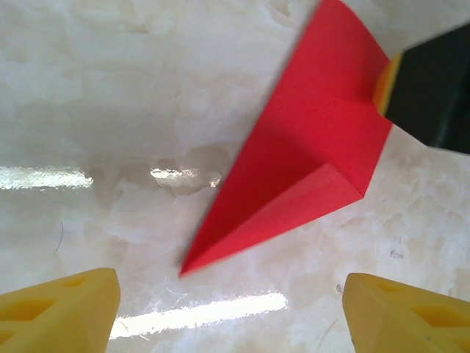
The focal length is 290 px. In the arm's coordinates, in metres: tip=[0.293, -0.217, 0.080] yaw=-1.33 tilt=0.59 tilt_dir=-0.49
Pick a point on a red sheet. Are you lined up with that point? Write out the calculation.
Red sheet: pixel (308, 162)
Spot straight below the gripper: (181, 238)
Error right in the picture ≈ 0.080 m
Error up in the picture ≈ 0.042 m
Picture right, in the arm's axes = (cos(yaw), sin(yaw)) = (cos(-1.33), sin(-1.33)) = (0.238, -0.971)
Picture up, in the arm's axes = (-sin(yaw), cos(yaw)) = (0.971, 0.238)
Move = error right × picture right + error up × picture up = 0.080 × (0.238, -0.971) + 0.042 × (0.971, 0.238) = (0.060, -0.068) m
New position = tip + move = (0.293, -0.217) + (0.060, -0.068) = (0.353, -0.285) m
Length of the move = √(0.060² + (-0.068)²) = 0.091 m
Lined up (within 0.02 m)? 0.091 ≥ 0.02, so no
